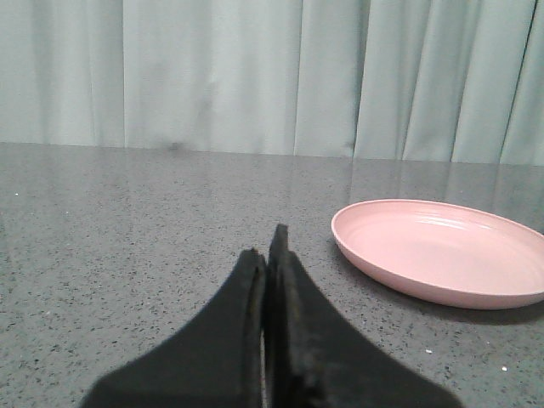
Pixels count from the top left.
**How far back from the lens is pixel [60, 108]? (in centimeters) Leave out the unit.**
77.2

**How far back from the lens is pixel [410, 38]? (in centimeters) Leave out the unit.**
73.4

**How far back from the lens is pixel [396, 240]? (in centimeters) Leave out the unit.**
42.1

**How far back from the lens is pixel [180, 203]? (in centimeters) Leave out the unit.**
50.9

